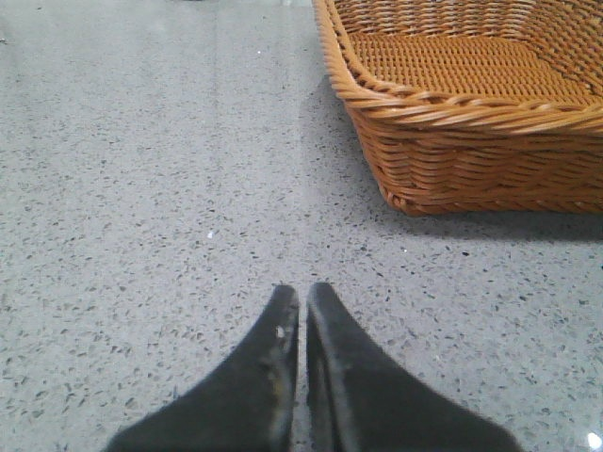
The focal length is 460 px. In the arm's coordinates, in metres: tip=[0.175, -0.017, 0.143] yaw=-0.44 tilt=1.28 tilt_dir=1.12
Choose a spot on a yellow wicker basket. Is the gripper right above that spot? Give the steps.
Yellow wicker basket: pixel (472, 98)
Going straight down, the gripper lands at: (289, 416)
Error right in the image ~ 0.059 m
Error up in the image ~ 0.085 m
Image right, in the arm's axes = (cos(yaw), sin(yaw)) = (cos(-0.44), sin(-0.44)) = (0.905, -0.426)
Image up, in the arm's axes = (-sin(yaw), cos(yaw)) = (0.426, 0.905)
Move = error right * image right + error up * image up = 0.059 * (0.905, -0.426) + 0.085 * (0.426, 0.905) = (0.090, 0.052) m
Target = tip + move = (0.175, -0.017) + (0.090, 0.052) = (0.265, 0.035) m
Length of the move = sqrt(0.090**2 + 0.052**2) = 0.104 m
Lined up (within 0.02 m)? 0.104 >= 0.02, so no
